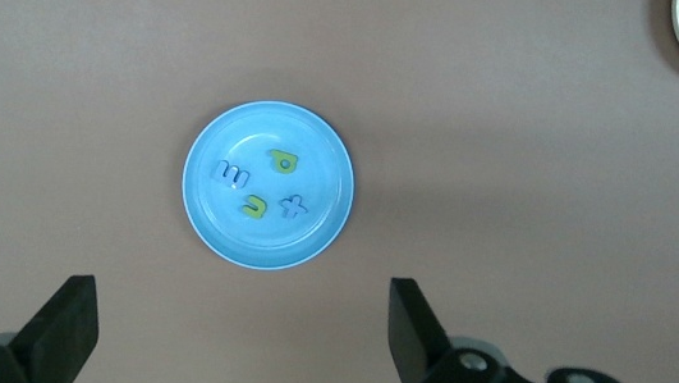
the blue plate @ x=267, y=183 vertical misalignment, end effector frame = down by 5.5 centimeters
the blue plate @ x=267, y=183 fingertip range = 43.5 centimeters
